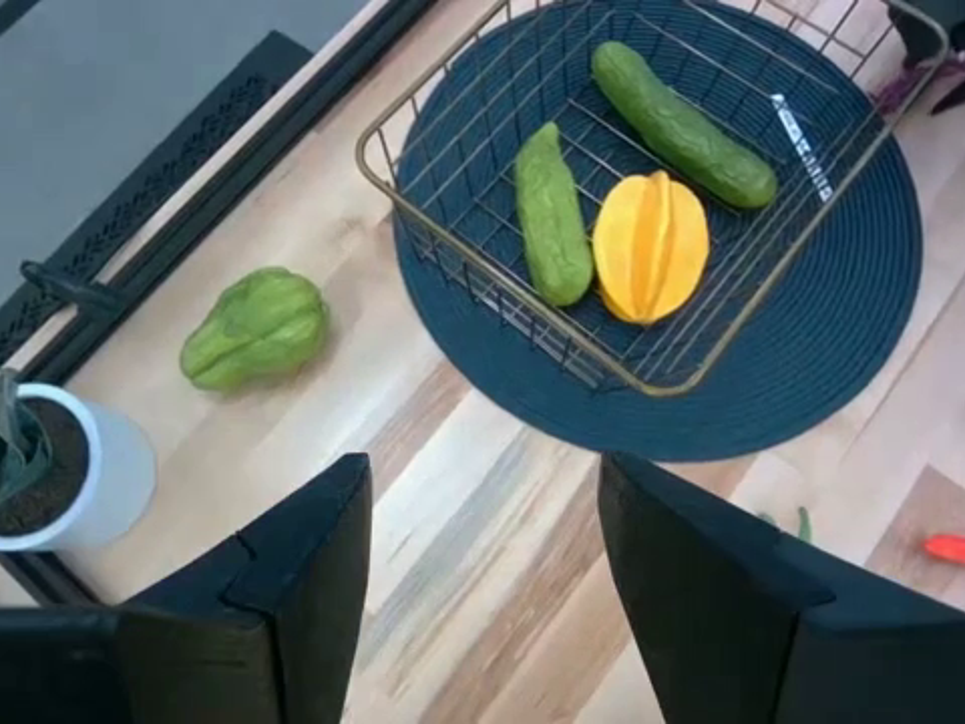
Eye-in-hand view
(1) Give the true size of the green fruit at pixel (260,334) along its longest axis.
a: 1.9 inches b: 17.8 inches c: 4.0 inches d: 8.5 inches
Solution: c
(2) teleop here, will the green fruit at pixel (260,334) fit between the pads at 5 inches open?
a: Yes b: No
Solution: a
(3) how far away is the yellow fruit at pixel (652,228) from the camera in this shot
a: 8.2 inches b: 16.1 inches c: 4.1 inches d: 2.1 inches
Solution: b
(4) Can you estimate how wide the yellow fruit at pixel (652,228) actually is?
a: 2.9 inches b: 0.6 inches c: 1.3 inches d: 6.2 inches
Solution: a
